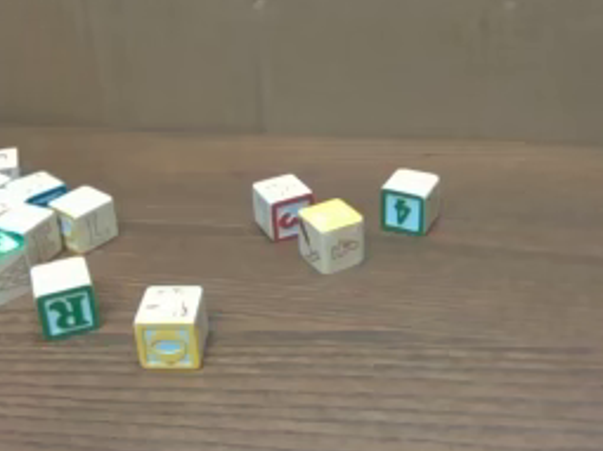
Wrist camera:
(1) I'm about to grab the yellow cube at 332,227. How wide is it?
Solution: 38 mm
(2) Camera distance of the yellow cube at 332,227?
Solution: 442 mm
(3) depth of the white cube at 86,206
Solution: 484 mm
